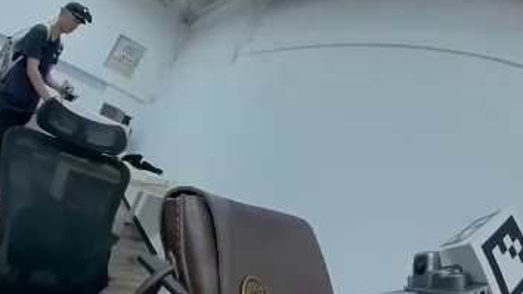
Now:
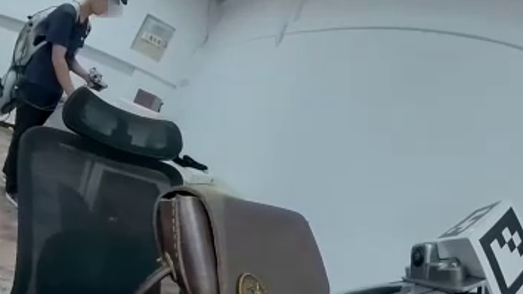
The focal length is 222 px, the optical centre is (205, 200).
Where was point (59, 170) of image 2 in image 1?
[32, 160]
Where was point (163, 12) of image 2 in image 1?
[135, 33]
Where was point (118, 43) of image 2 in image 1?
[93, 61]
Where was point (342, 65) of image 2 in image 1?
[282, 81]
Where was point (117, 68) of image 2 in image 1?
[91, 84]
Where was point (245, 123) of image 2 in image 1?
[202, 134]
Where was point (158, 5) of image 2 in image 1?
[131, 25]
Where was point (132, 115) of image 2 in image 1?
[90, 121]
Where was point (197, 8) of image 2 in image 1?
[167, 29]
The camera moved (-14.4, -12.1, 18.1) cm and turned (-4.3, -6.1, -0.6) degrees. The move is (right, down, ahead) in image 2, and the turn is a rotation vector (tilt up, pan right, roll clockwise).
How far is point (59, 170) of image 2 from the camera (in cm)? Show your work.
Match in image 1: (32, 160)
Lens distortion: too large to triangulate
Depth by eye ≈ 54.9 cm
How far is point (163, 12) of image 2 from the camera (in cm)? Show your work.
Match in image 1: (135, 33)
Lens distortion: too large to triangulate
Depth by eye ≈ 251.1 cm
